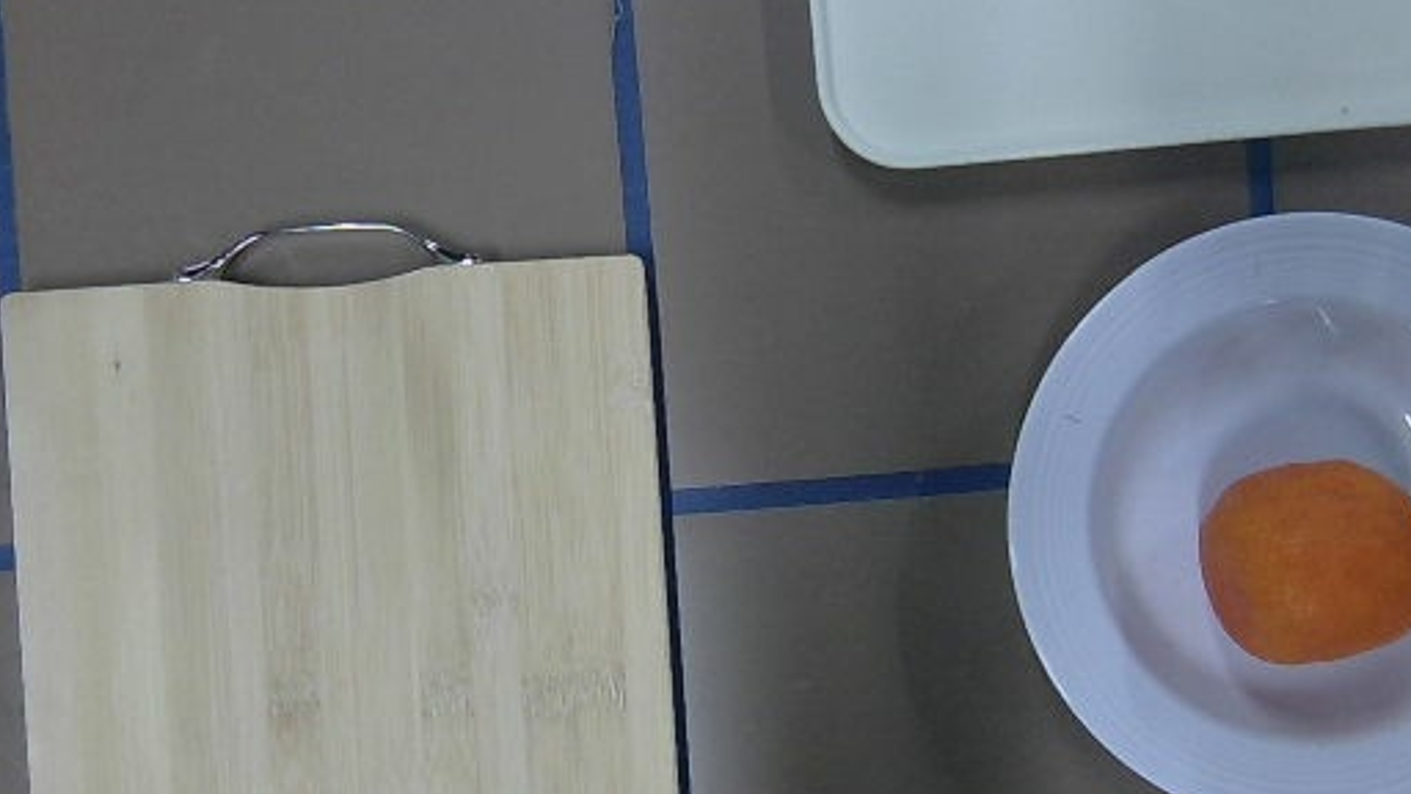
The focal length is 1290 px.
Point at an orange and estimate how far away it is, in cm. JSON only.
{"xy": [1318, 550], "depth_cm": 43.3}
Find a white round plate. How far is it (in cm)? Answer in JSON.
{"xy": [1280, 340], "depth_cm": 48.1}
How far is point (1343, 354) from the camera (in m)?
0.484
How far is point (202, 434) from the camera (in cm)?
49.0
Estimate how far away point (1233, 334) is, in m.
0.477
